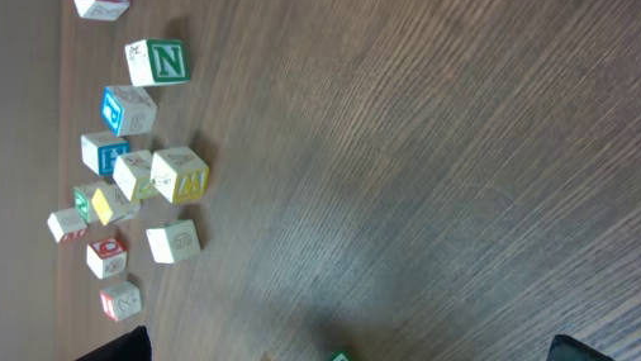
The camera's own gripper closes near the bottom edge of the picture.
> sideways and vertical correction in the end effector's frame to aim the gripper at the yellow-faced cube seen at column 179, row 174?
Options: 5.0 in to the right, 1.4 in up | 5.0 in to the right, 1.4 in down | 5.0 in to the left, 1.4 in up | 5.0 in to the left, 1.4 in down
5.0 in to the left, 1.4 in down
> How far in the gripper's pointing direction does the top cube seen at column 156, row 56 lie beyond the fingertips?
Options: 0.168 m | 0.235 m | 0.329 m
0.235 m
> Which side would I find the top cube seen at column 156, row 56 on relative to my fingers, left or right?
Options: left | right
left
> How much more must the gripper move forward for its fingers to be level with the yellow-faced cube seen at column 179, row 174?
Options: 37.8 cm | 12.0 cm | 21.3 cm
21.3 cm
